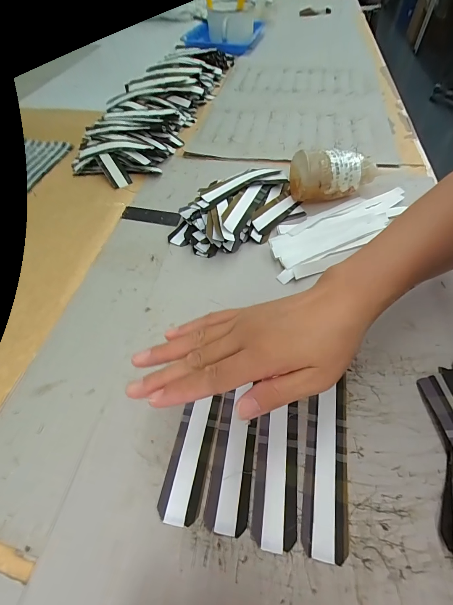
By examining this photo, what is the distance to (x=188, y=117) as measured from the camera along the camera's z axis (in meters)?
0.624

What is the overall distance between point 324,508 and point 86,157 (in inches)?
23.06

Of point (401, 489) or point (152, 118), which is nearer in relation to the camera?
point (401, 489)

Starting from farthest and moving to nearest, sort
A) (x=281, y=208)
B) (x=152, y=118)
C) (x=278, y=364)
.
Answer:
(x=152, y=118) → (x=281, y=208) → (x=278, y=364)

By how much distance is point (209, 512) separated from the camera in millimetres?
226

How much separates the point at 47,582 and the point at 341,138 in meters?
0.667

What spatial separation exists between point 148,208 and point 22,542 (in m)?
0.397

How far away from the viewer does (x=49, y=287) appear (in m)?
0.368

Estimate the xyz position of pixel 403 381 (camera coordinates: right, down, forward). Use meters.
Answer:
(0.160, 0.072, 0.276)

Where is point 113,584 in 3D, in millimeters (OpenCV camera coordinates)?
(-74, 184, 200)

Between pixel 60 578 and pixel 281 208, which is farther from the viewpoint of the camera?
pixel 281 208

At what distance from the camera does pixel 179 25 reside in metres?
1.110

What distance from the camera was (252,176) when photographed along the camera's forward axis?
0.430 m

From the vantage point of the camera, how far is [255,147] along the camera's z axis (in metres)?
0.544

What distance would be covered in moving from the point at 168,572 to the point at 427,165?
1.995ft

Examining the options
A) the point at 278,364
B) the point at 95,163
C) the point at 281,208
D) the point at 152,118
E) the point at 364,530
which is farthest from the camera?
the point at 152,118

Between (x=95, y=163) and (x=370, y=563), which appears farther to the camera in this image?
(x=95, y=163)

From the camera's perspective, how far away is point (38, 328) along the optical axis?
0.332 meters

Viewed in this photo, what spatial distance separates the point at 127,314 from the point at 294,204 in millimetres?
273

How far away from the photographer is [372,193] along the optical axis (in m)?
0.434

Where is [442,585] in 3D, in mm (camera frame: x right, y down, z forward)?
(137, 179, 194)

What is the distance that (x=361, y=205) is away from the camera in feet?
1.391

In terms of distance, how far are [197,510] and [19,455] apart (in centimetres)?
15.7
